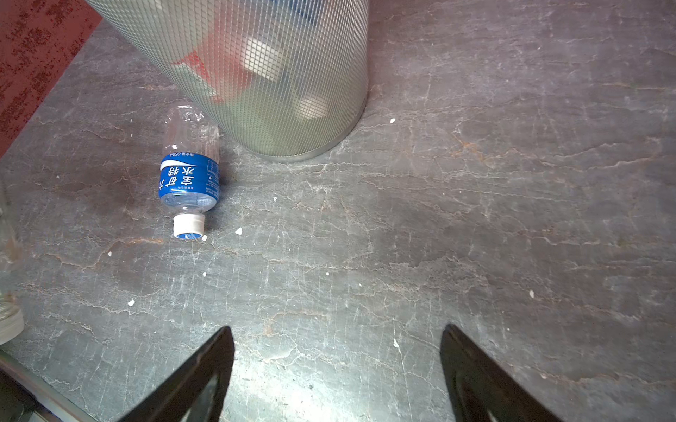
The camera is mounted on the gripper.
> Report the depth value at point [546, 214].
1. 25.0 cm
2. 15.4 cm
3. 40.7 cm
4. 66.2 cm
1. 25.0 cm
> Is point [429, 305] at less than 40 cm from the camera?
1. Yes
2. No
1. Yes
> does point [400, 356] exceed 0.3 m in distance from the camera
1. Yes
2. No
2. No
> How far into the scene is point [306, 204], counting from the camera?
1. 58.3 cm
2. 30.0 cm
2. 30.0 cm
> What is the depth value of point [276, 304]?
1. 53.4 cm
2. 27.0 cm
2. 27.0 cm
